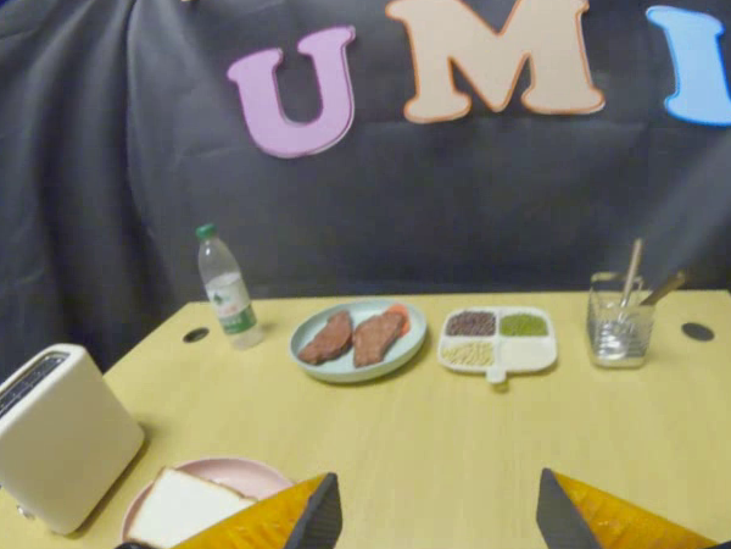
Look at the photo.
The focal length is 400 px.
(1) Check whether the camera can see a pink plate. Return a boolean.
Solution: true
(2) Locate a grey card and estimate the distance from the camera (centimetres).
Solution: can't see any grey card
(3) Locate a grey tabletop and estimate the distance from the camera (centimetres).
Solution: no grey tabletop in this image
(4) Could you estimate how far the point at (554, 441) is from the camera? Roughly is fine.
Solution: around 34 centimetres
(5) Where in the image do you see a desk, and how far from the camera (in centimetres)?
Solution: (727, 449), 25 centimetres
